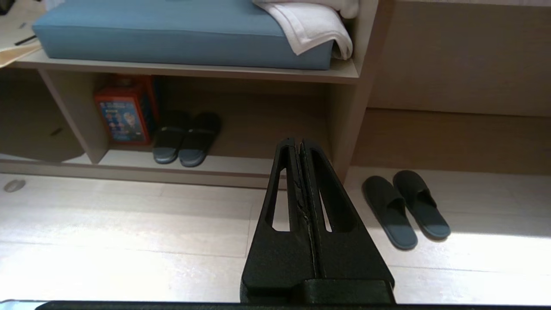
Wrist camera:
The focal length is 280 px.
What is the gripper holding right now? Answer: Nothing
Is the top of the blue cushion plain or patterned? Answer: Plain
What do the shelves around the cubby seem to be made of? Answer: They seem to be made of wood or a wood-look board.
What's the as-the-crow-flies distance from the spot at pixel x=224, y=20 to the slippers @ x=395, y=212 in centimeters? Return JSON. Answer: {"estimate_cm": 74.2}
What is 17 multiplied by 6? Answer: 102
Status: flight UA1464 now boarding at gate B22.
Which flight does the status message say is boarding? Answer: The flight boarding is UA1464.
